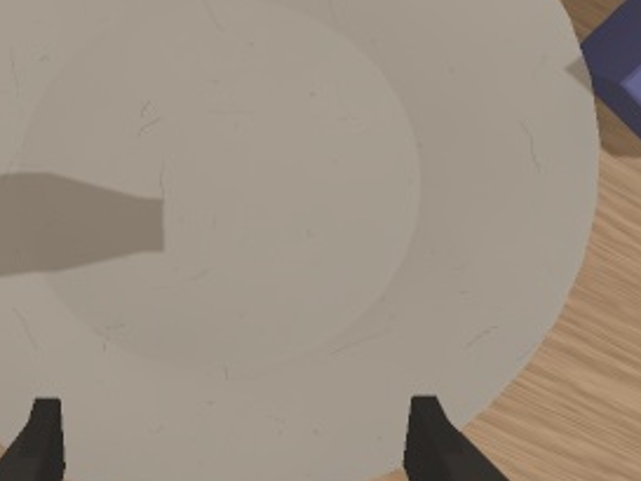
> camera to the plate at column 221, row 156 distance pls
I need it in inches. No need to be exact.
9 inches.
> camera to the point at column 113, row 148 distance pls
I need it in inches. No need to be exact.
8 inches.
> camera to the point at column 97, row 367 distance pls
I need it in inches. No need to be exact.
10 inches.
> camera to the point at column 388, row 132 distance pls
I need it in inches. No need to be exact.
9 inches.
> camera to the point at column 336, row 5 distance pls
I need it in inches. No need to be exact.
8 inches.
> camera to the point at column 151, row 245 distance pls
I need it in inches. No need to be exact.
9 inches.
